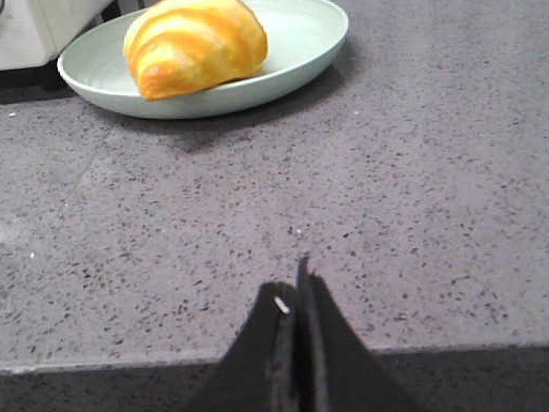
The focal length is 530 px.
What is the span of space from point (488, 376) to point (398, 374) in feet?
0.10

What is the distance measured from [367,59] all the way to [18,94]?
251 mm

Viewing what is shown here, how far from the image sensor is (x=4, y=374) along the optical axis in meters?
0.18

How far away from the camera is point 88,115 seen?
34.1 cm

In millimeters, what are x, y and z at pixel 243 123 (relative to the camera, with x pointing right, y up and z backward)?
(-18, 48, -306)

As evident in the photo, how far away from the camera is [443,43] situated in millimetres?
370

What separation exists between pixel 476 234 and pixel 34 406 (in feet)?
0.57

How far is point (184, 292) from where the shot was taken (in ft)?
0.66

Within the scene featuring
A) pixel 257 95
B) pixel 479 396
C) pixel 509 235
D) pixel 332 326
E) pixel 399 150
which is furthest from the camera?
pixel 257 95

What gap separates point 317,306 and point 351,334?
0.01 m

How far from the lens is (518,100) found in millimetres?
290

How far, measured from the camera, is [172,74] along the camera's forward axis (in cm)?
25.5

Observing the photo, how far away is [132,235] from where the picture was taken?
0.23 meters

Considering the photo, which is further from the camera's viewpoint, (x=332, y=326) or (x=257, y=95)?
(x=257, y=95)

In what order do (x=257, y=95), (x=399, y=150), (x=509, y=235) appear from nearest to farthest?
(x=509, y=235) → (x=399, y=150) → (x=257, y=95)

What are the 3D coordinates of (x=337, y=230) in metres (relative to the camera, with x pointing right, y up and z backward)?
(0.026, -0.010, -0.220)

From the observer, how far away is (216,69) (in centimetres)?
27.5

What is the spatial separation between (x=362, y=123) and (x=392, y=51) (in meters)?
0.11

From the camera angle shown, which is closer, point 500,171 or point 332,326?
point 332,326

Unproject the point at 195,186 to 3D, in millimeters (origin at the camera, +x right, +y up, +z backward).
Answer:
(-39, 10, -259)

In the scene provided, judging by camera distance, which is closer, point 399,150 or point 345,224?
point 345,224

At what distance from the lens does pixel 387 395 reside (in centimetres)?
7.2

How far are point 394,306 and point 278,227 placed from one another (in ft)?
0.21
